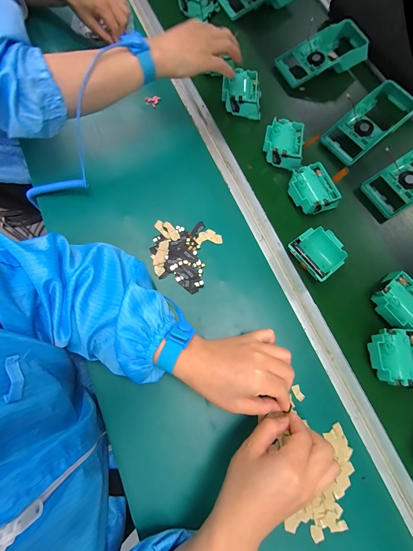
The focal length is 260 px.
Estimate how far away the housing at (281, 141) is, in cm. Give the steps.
Endpoints: (283, 118), (283, 169)
True size ≈ 9.1 cm
Size in pixels = 169 − 118 = 51 px
Distance = focal length × true size ÷ size in pixels = 260 × 9.1 ÷ 51 = 46.4 cm
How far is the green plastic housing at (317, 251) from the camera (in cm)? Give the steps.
Endpoints: (302, 233), (335, 272)
True size ≈ 7.9 cm
Size in pixels = √((335 − 302)² + (272 − 233)²) = 51 px
Distance = focal length × true size ÷ size in pixels = 260 × 7.9 ÷ 51 = 40.3 cm
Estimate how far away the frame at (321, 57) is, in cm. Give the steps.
Endpoints: (284, 79), (363, 34)
True size ≈ 19.5 cm
Size in pixels = √((363 − 284)² + (79 − 34)²) = 91 px
Distance = focal length × true size ÷ size in pixels = 260 × 19.5 ÷ 91 = 55.7 cm
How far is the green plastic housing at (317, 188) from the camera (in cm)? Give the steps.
Endpoints: (300, 167), (326, 211)
True size ≈ 8.7 cm
Size in pixels = √((326 − 300)² + (211 − 167)²) = 51 px
Distance = focal length × true size ÷ size in pixels = 260 × 8.7 ÷ 51 = 44.4 cm
